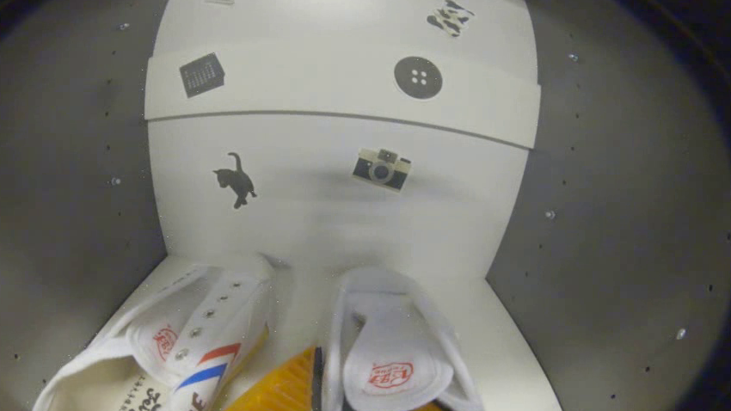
Pixel (x=210, y=224) vs pixel (x=341, y=49), which is nearer the lens? -> Pixel (x=341, y=49)
Which lies at a shorter distance from the camera: pixel (x=110, y=250) or pixel (x=500, y=103)? -> Pixel (x=110, y=250)
Give me the depth of pixel (x=316, y=309). -> 0.204 m
what is distance of pixel (x=153, y=133) to the camera -> 0.193 m
